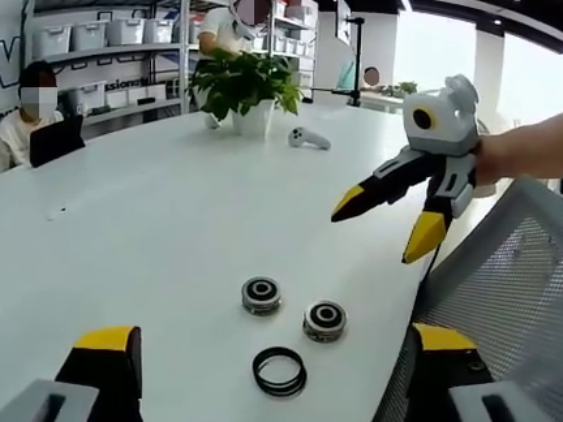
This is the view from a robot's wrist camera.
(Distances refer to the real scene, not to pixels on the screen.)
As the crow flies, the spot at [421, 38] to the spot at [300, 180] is 17.5 ft.
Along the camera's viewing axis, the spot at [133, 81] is 7.8 ft out.
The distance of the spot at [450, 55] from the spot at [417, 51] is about 2.1 ft.
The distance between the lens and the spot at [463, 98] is 0.7 ft.
